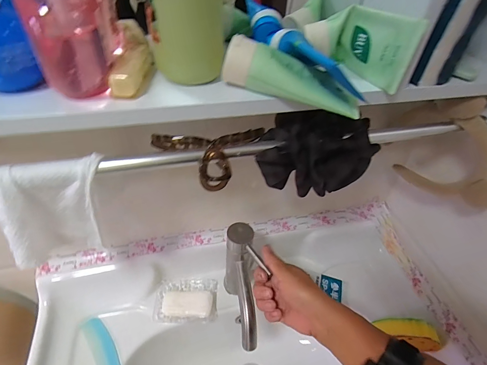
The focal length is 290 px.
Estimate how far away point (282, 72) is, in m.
0.262
